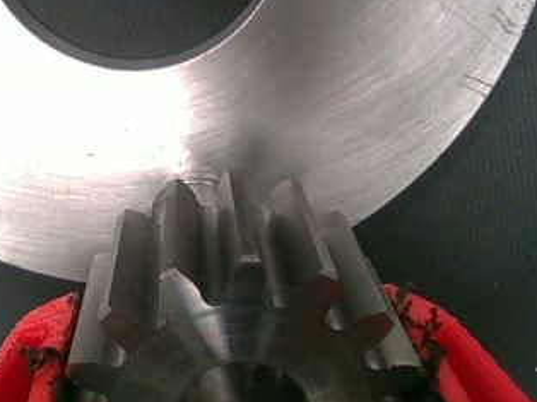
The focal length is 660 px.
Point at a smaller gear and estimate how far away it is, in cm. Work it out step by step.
Location: (243, 358)
Edge pixels: (77, 331), (408, 386)
Apparent size = √((408 − 77)² + (386 − 331)²) = 336 px
Physical size ≈ 4.0 cm
Depth = focal length × physical size / apparent size = 660 × 4.0 / 336 = 7.9 cm
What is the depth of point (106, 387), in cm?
7.6
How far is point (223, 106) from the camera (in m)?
0.115
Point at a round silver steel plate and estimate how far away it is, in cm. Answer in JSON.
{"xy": [16, 144], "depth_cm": 11.8}
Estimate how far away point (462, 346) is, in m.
0.076
